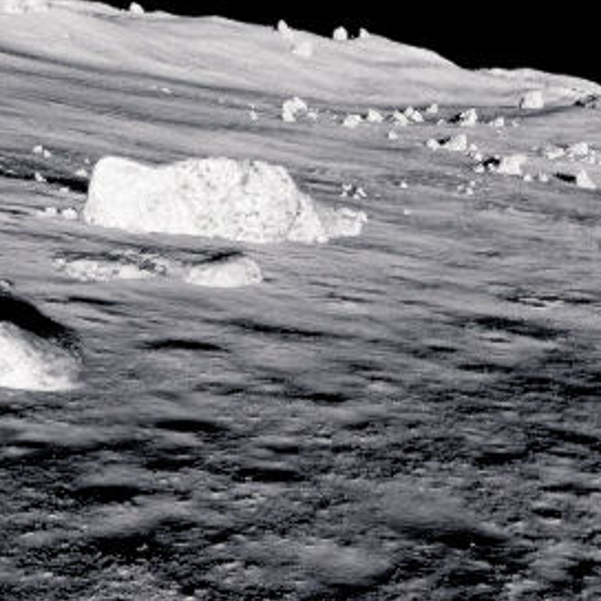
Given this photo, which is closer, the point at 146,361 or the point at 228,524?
the point at 228,524

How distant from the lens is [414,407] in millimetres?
11331

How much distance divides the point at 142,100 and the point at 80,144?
24772 mm

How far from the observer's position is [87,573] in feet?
22.0

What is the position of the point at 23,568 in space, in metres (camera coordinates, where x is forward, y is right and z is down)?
(6.75, -2.43, 2.44)

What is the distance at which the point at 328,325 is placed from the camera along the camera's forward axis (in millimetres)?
15120

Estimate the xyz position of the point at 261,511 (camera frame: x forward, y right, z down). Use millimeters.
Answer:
(7930, -413, 2370)

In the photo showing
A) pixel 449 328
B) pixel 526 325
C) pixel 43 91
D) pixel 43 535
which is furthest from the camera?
pixel 43 91

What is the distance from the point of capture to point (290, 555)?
7.10 metres

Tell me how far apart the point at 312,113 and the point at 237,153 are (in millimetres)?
32414

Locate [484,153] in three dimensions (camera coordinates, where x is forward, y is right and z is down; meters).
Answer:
(64.46, 16.87, -13.17)

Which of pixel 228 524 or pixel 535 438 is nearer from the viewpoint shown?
pixel 228 524

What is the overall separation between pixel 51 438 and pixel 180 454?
4.96 feet

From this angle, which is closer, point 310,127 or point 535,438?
point 535,438

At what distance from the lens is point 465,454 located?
9.80 meters

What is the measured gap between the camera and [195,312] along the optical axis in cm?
1485

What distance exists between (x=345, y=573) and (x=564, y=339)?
1153 centimetres

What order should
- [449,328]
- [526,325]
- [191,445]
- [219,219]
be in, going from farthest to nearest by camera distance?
[219,219] > [526,325] > [449,328] > [191,445]

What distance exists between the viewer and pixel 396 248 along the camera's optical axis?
965 inches

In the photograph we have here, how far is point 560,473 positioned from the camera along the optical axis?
9.44 meters

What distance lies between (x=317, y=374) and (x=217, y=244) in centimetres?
913

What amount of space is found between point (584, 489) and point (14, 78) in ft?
175

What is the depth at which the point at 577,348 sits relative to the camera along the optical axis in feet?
52.3
